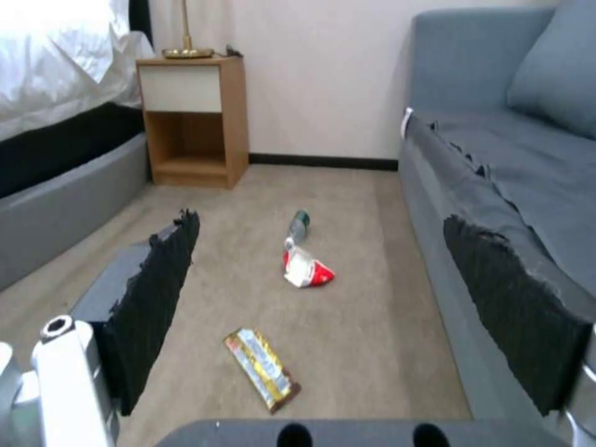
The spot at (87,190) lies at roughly 1073 mm from the camera.
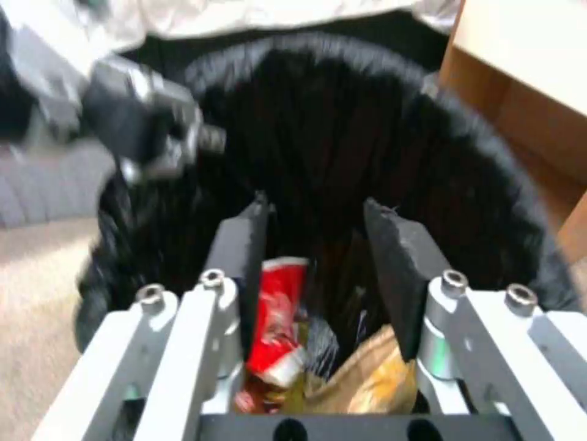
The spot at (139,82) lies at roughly 156 mm from the camera.
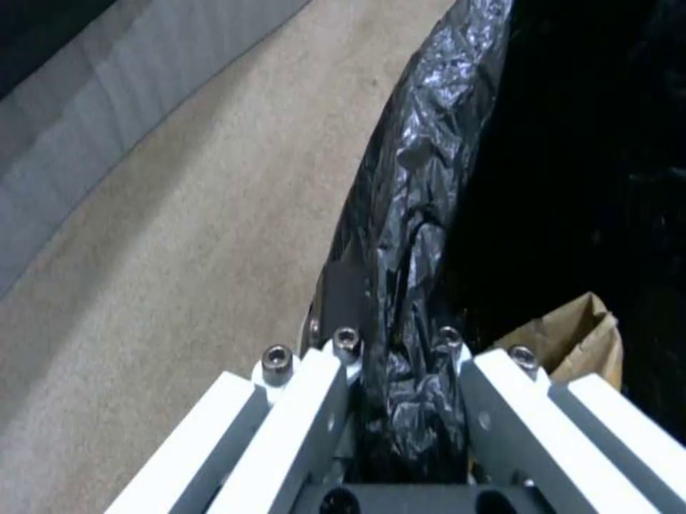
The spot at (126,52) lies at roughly 472 mm from the camera.
